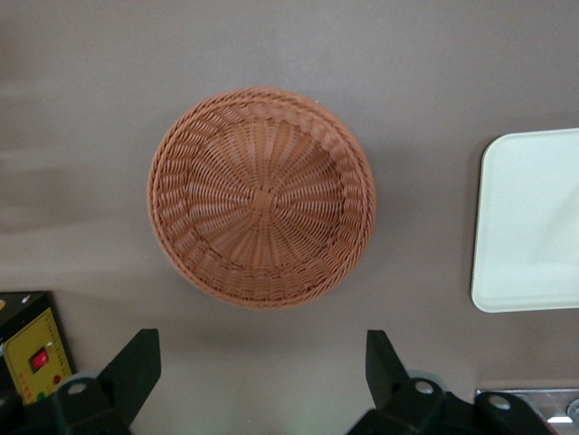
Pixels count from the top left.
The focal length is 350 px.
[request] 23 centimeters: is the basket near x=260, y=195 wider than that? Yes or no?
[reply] Yes
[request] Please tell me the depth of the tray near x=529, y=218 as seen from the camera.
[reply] ~49.0 centimeters
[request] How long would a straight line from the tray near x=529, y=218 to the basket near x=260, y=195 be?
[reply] ~37.9 centimeters
